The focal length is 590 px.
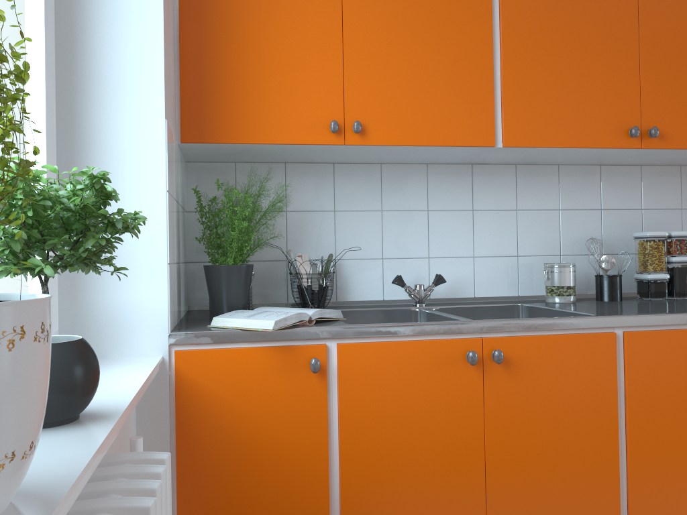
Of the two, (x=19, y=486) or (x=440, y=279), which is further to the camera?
(x=440, y=279)

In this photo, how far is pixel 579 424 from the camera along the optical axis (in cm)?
170

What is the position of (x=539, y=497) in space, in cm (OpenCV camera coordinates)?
(61, 70, 168)

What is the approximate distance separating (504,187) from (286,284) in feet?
3.15

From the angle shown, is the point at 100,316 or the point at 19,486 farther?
the point at 100,316

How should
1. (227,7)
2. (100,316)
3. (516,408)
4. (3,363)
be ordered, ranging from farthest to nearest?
1. (227,7)
2. (516,408)
3. (100,316)
4. (3,363)

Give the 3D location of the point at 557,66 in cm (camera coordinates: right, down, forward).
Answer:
(80, -64, 205)

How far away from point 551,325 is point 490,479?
18.3 inches

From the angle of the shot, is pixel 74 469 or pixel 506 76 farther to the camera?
pixel 506 76

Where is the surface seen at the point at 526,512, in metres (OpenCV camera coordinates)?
(0.57, 0.74, 1.67)

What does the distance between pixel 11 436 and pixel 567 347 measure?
1521 millimetres

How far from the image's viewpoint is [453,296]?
235 centimetres

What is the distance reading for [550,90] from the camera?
2.04m

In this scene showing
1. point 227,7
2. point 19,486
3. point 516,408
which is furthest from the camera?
point 227,7

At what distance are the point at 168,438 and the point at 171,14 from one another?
121 centimetres

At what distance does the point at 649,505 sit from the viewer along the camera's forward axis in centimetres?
173

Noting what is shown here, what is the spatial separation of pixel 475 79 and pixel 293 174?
735 millimetres

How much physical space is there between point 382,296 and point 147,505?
5.22 feet

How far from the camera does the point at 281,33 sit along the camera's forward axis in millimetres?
1896

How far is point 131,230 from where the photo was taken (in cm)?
98

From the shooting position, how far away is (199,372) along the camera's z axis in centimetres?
154

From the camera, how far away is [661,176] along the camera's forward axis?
2506 mm

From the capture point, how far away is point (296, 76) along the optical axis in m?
1.90
